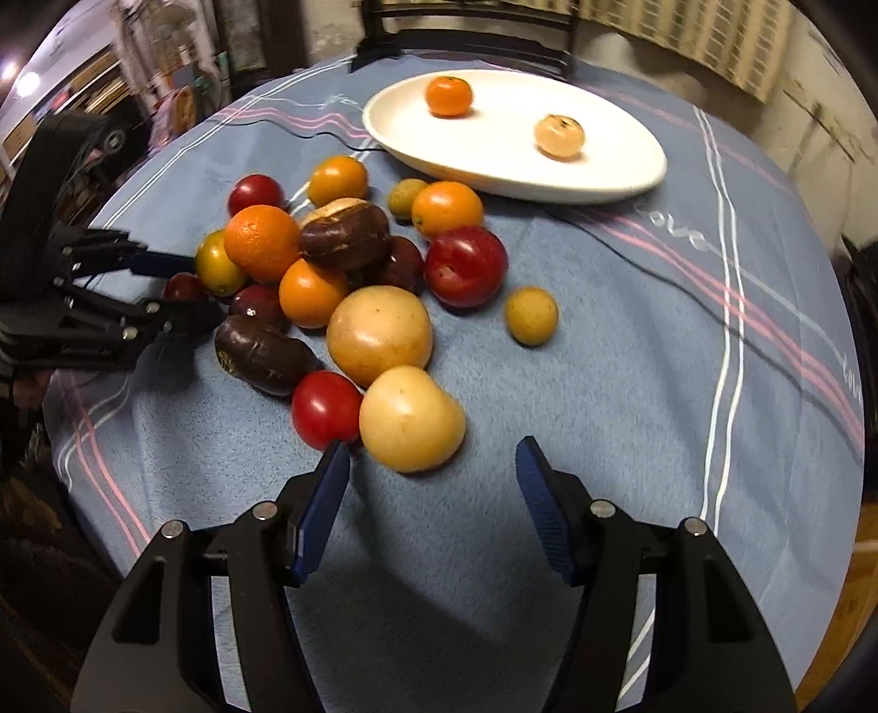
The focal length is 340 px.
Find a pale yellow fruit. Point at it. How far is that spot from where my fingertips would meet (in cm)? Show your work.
Where the fingertips would meet: at (437, 451), depth ~ 12.9 cm
Pale yellow fruit: at (412, 419), depth ~ 10.8 cm
Ahead = object depth - fingertip depth = 10.8 - 12.9 = -2.1 cm
Right of the fingertips ~ -0.8 cm
Down from the fingertips ~ -1.6 cm
Distance = sqrt(ahead**2 + right**2 + down**2) = sqrt((-2.1)**2 + (-0.8)**2 + (-1.6)**2) = 2.8 cm
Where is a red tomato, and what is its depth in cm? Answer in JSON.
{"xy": [324, 409], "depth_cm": 11.8}
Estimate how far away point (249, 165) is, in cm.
25.0
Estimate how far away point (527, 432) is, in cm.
13.4
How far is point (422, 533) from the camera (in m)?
0.117
